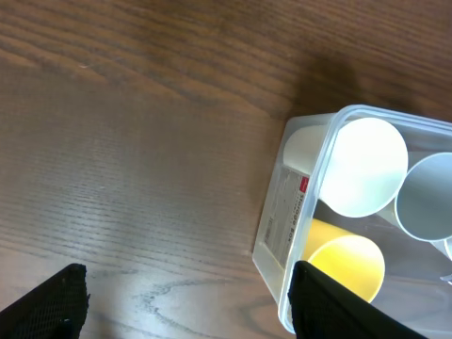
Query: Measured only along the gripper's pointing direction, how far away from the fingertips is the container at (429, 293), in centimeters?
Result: Roughly 20.4 cm.
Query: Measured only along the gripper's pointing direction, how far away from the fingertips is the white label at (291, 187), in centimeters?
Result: Roughly 15.7 cm.
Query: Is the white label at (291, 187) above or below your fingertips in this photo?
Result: Above.
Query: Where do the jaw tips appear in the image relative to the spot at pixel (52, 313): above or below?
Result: Above.
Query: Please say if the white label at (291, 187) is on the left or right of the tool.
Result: Right.
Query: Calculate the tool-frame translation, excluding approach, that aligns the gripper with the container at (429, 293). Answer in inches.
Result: Right: 12.3 in, down: 9.2 in.
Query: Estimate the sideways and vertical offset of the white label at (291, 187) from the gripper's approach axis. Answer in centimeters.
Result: Right: 9.4 cm, down: 5.6 cm.
